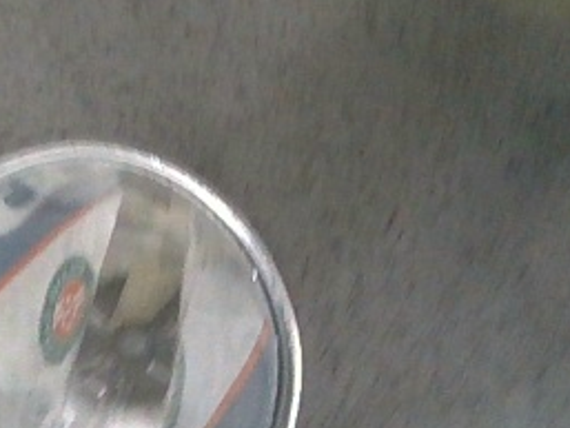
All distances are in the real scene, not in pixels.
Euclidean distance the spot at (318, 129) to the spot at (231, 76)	0.04 m.
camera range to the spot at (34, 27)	0.37 m.
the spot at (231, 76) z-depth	0.38 m.
